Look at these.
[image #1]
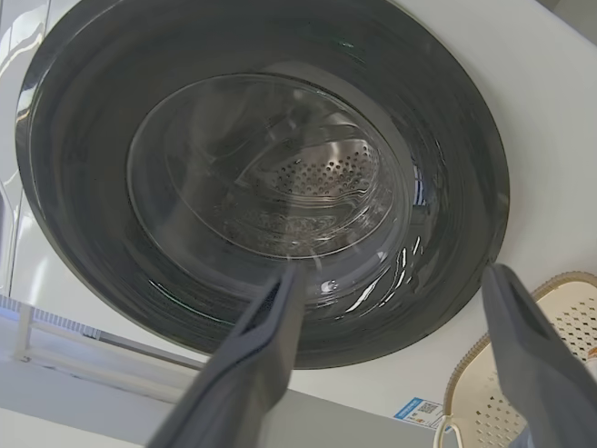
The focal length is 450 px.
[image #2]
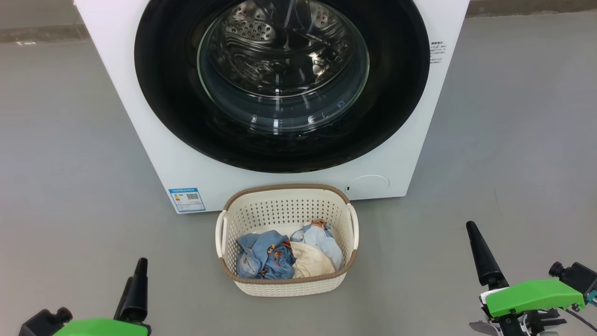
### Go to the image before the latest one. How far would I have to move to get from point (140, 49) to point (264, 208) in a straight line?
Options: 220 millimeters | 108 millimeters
220 millimeters

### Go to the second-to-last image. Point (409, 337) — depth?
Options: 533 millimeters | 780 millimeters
533 millimeters

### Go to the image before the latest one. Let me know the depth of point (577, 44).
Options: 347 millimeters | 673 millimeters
347 millimeters

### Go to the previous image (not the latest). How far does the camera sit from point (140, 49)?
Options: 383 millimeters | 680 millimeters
383 millimeters

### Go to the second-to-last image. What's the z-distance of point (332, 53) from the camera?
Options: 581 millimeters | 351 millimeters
351 millimeters

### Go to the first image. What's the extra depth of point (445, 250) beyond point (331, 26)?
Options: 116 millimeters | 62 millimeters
116 millimeters

